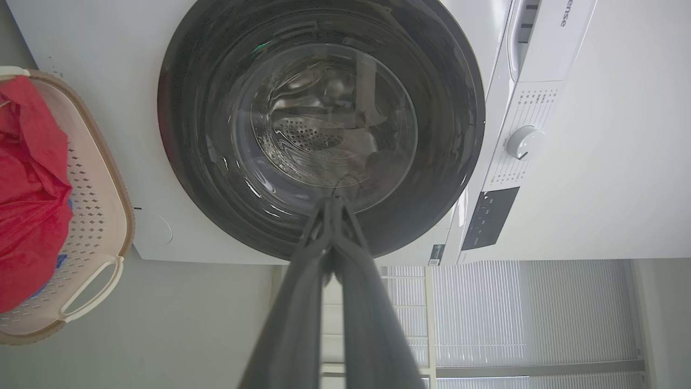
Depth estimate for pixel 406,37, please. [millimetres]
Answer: 337 millimetres
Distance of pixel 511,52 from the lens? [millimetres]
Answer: 371 millimetres
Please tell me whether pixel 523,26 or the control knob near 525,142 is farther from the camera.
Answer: the control knob near 525,142
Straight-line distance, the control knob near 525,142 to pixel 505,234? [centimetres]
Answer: 24.4 centimetres
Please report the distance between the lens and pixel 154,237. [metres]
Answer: 0.584 metres
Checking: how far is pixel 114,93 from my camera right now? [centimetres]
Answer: 41.1 centimetres
